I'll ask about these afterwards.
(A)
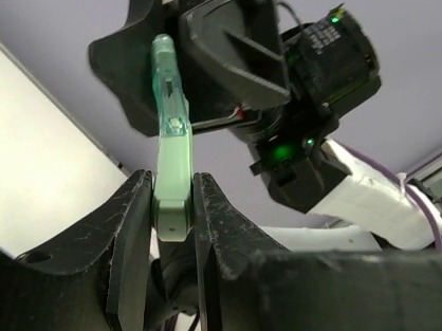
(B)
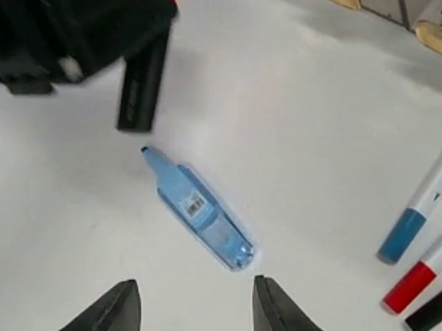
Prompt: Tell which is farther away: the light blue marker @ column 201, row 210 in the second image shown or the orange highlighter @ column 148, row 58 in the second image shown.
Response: the light blue marker

